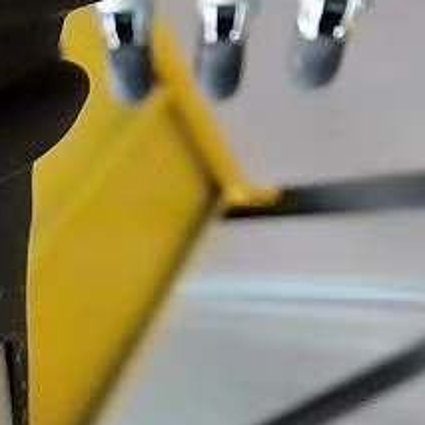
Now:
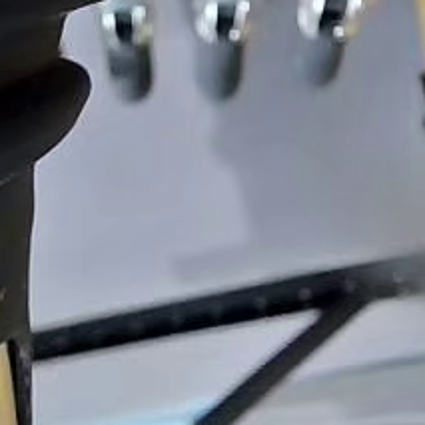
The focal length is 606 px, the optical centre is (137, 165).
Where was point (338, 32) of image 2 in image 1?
on the gripper
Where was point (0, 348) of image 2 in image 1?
on the gripper
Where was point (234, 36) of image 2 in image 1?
on the gripper
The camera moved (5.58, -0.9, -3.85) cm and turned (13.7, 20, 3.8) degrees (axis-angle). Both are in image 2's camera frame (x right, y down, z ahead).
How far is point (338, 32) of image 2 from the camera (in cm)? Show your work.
Match in image 1: it moves with the camera, so can't triangulate
Depth ≈ 16.7 cm
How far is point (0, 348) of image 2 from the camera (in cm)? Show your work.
Match in image 1: it moves with the camera, so can't triangulate
Depth ≈ 7.9 cm
